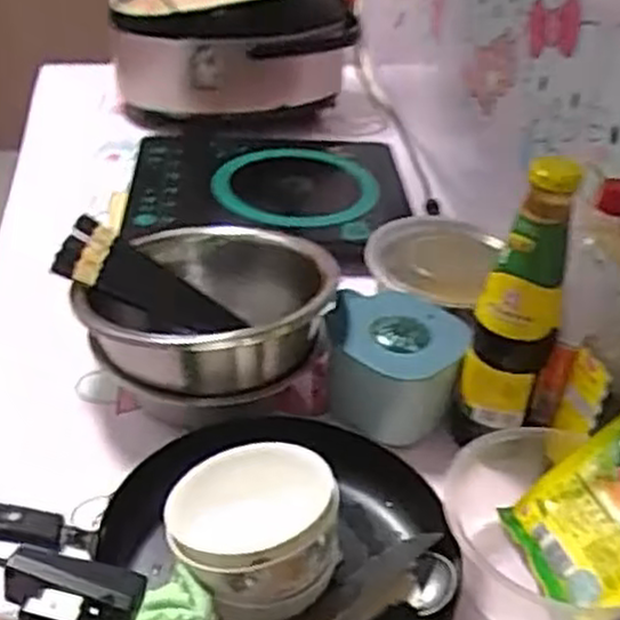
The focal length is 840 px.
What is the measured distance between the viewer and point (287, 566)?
0.53 metres

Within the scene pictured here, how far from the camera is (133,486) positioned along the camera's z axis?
0.67 meters

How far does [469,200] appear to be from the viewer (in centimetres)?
113.5

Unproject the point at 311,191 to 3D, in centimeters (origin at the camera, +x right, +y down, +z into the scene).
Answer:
(0.1, -14.6, 104.0)

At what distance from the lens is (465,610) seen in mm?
616

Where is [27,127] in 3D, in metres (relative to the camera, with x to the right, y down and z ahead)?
(-0.452, -0.293, 1.344)

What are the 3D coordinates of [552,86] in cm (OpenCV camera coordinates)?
(23.6, -21.8, 82.8)

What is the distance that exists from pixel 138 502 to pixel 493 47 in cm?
62.6

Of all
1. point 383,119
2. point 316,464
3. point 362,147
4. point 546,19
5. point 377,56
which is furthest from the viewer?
point 377,56

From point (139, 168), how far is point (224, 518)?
604mm

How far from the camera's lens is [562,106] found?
806mm

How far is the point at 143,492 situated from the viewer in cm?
67.1

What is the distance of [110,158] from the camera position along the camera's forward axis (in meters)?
1.17

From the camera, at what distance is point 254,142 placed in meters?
1.12

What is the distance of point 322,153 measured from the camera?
1.11 m

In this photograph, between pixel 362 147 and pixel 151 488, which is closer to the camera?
pixel 151 488

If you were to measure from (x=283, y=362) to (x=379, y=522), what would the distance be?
173 mm

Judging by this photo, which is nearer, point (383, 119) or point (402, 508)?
point (402, 508)

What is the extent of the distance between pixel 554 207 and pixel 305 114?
69.6 centimetres

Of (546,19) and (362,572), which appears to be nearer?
(362,572)

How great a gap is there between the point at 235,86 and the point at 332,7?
0.18 m

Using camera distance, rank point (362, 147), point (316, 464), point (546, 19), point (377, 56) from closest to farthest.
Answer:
point (316, 464), point (546, 19), point (362, 147), point (377, 56)

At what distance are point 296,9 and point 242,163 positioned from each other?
0.24 metres
